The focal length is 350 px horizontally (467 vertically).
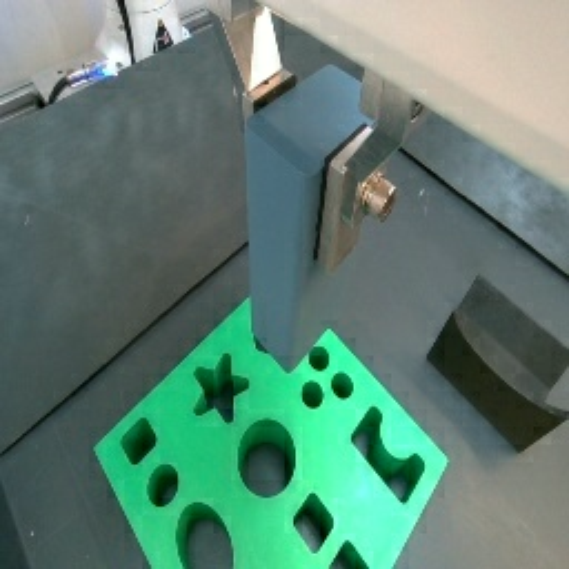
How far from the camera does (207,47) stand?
43.3cm

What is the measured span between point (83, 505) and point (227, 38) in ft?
1.16

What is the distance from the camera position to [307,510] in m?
0.33

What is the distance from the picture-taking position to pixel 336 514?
29.2 cm

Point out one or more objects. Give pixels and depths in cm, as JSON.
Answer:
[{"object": "green board", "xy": [167, 456], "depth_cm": 30.9}]

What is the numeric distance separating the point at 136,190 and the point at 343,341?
0.28 m

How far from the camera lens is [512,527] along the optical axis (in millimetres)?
337

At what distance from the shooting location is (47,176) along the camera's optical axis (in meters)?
0.34

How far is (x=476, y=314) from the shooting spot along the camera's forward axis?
42.8cm

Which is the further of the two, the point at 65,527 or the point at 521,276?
the point at 521,276

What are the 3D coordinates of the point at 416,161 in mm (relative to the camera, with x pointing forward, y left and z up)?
(595, -239, 162)

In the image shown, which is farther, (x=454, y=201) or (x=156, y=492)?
(x=454, y=201)

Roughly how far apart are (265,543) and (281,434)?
0.08 metres

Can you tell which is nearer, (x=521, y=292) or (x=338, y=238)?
(x=338, y=238)

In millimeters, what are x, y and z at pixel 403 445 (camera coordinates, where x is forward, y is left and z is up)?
(321, -116, -110)

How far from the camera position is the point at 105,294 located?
38.9 cm

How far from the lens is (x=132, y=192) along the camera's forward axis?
39.6cm

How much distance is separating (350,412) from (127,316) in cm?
26.4
